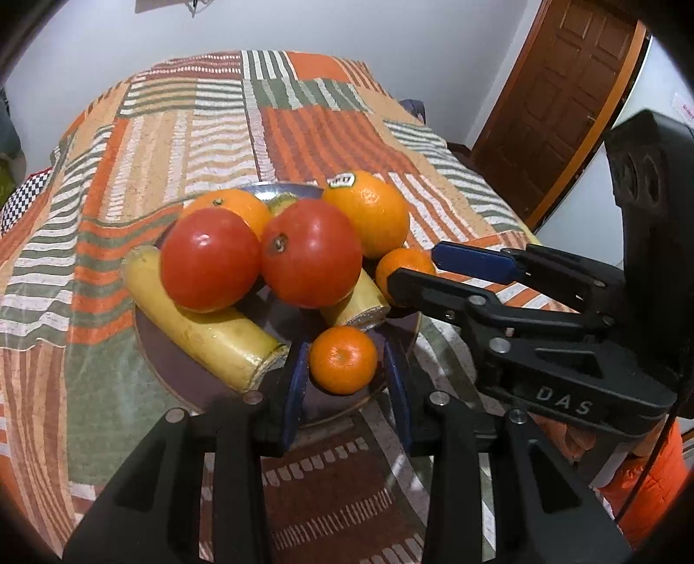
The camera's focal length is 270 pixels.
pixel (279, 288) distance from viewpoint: 4.4 inches
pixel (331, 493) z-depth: 4.1 inches
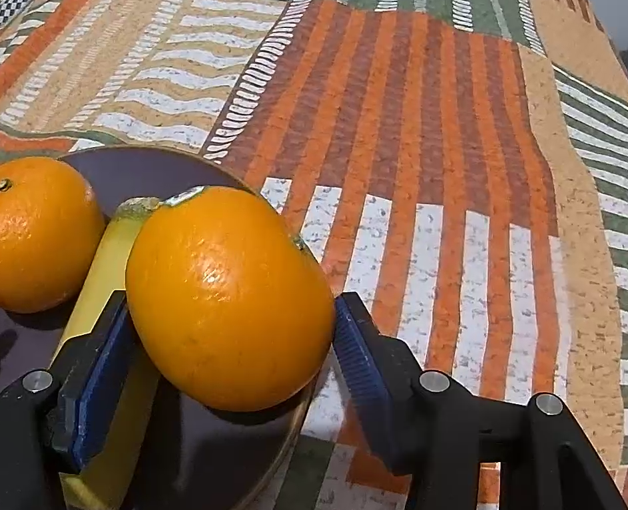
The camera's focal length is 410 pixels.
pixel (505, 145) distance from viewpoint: 8.4 inches
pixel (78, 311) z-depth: 4.7 inches
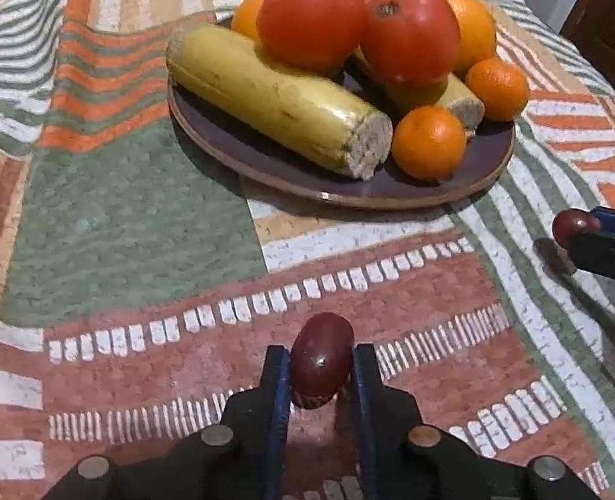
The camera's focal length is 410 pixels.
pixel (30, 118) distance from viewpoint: 7.2 inches
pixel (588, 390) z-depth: 4.9 inches
